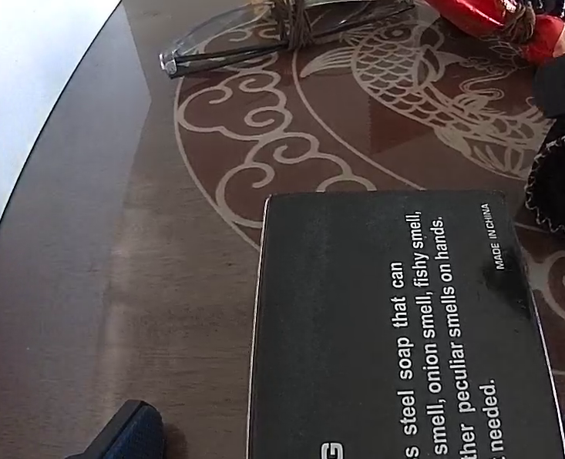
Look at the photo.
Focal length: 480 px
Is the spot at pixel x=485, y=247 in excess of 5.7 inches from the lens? No.
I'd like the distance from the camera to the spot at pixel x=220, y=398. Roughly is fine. 12 centimetres.
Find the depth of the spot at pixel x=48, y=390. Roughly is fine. 13 centimetres.
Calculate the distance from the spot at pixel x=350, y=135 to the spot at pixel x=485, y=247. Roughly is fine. 9 centimetres.
